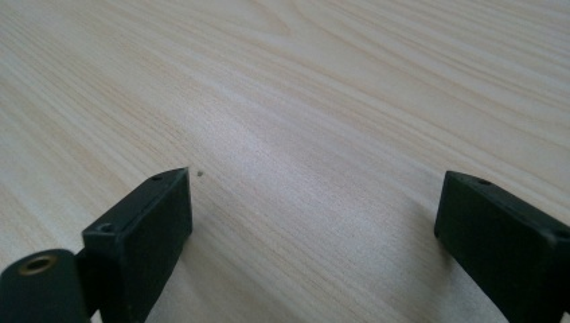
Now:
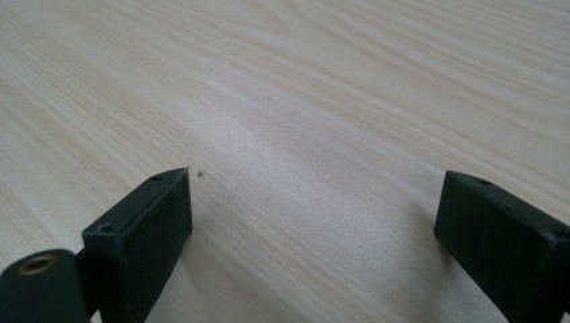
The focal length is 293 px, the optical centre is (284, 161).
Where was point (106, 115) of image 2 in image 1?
[106, 115]
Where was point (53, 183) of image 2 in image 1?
[52, 183]
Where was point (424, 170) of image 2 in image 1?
[424, 174]
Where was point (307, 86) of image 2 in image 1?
[307, 88]
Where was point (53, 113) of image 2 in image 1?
[53, 113]
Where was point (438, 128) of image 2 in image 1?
[439, 132]
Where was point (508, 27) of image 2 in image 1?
[511, 30]
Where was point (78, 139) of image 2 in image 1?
[78, 139]
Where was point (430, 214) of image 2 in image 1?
[430, 218]
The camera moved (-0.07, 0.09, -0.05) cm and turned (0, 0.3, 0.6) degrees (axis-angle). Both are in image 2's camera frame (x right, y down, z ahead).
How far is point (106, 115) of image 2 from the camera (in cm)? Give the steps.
Match in image 1: (106, 115)
Lens distortion: small
With the camera's turn undone = (106, 115) rotated by (0, -0.3, -0.6) degrees = (103, 117)
Disparity in x = 103 - 106 = -3 px, too small to triangulate
Depth ≈ 12.6 cm
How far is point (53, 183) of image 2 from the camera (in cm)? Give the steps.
Match in image 1: (52, 183)
Lens distortion: small
With the camera's turn undone = (52, 183) rotated by (0, -0.3, -0.6) degrees = (50, 186)
Disparity in x = 50 - 53 = -3 px, too small to triangulate
Depth ≈ 11.1 cm
